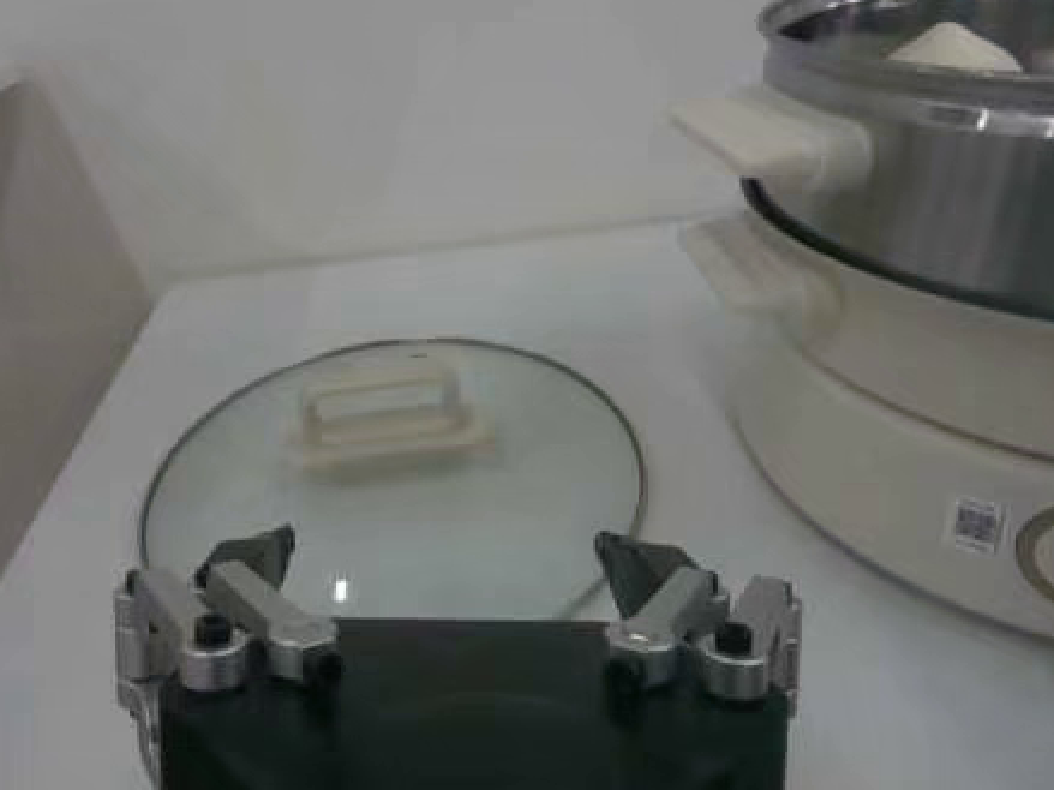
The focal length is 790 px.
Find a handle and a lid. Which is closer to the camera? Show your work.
Handle: pixel (783, 145), depth: about 28.0 cm
Lid: pixel (442, 457), depth: about 45.6 cm
Comparison: 28.0 < 45.6
Closer: handle
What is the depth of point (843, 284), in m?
0.303
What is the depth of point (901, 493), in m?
0.319
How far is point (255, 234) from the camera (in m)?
0.699
